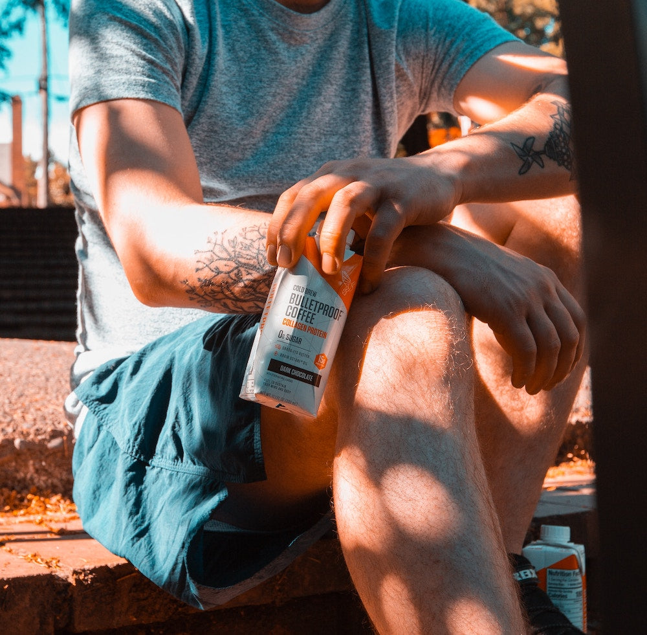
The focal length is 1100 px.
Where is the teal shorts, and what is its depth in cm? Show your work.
Pixel: (178, 462)
Edges: (158, 340), (204, 607)
Size in pixels = sqrt((204 - 158)^2 + (607 - 340)^2) = 271 px
Actual size: about 25.6 cm
Distance = focal length * actual size / size in pixels = 1100 * 25.6 / 271 = 103.9 cm
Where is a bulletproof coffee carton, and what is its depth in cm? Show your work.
Pixel: (301, 332)
Edges: (272, 407), (351, 231)
Size in pixels = sqrt((351 - 272)^2 + (407 - 231)^2) = 193 px
Actual size: about 15.3 cm
Distance = focal length * actual size / size in pixels = 1100 * 15.3 / 193 = 87.2 cm
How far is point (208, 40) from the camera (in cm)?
124.0
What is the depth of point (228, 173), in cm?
125.3
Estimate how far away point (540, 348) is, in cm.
96.3
